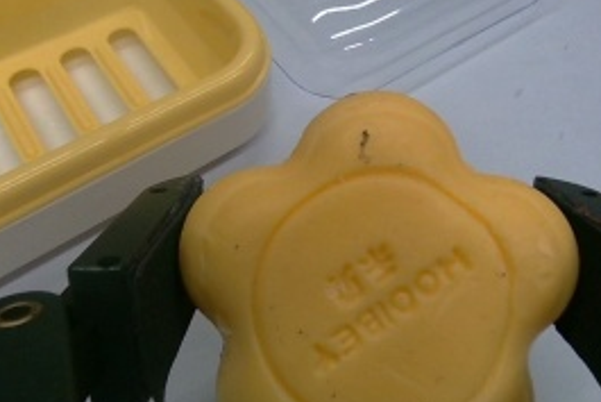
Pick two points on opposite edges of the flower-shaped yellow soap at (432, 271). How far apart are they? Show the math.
Real size ≈ 5.8 cm
Endpoints: (184, 271), (574, 271)
Size in the image = 574 − 184 = 390 px
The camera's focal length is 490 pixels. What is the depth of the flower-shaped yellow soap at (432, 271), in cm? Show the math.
Distance = focal length × real size ÷ size in the image = 490 × 5.8 ÷ 390 = 7.3 cm
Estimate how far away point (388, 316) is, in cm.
6.6
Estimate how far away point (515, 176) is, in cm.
16.4
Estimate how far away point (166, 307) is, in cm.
7.5
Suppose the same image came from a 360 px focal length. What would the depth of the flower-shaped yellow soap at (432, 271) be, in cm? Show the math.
Distance = focal length × real size ÷ size in the image = 360 × 5.8 ÷ 390 = 5.4 cm
